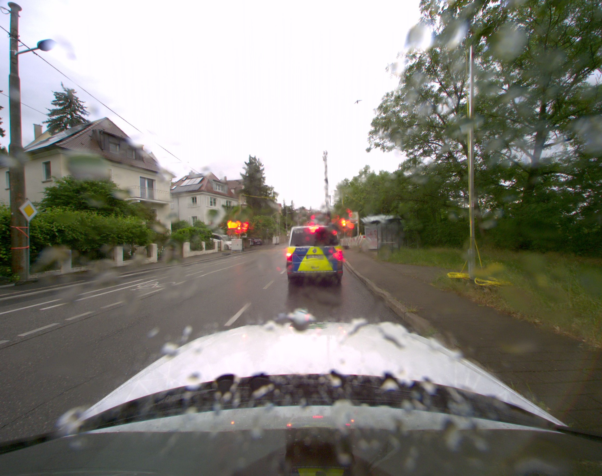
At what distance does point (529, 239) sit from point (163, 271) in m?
17.6

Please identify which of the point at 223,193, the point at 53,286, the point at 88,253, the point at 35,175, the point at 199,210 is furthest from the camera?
the point at 223,193

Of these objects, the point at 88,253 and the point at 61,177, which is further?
the point at 61,177

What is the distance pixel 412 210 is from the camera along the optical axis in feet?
61.5

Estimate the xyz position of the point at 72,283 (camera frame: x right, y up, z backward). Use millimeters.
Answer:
(-7845, -1565, -7585)

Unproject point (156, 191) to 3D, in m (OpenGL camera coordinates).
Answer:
(-15.22, 4.60, -23.13)

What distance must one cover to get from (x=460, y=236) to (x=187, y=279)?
51.3 ft

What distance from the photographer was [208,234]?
21.7 metres

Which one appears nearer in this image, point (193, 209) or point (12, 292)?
point (12, 292)

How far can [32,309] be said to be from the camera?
4.97 m

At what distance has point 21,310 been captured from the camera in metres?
4.87

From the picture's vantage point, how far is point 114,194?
14.9 meters

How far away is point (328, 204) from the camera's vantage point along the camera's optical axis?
5816cm

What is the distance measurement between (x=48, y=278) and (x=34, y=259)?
0.82 metres

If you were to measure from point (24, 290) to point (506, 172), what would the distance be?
65.1ft

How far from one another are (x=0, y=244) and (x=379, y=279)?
41.8 ft

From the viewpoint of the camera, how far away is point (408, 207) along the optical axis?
16347mm

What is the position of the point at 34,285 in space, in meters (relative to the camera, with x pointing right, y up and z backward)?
(-8.73, -1.55, -7.28)

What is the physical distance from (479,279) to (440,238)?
47.2 ft

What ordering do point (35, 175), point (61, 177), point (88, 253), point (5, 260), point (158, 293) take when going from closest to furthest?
point (158, 293) < point (5, 260) < point (88, 253) < point (61, 177) < point (35, 175)

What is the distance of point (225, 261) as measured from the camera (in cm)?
1490

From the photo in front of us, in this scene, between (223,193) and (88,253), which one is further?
(223,193)

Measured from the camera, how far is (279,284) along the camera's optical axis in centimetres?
721
